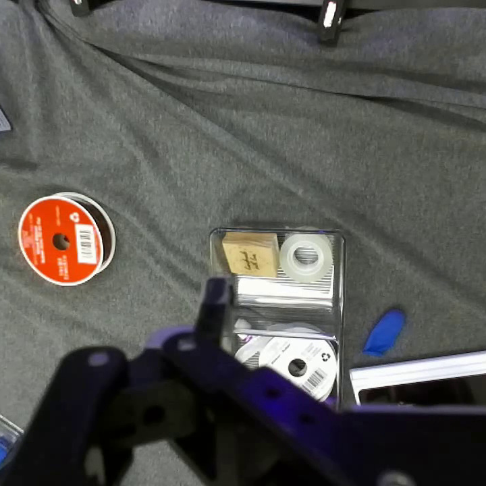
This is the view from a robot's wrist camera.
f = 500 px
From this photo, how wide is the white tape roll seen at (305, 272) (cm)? about 5.3 cm
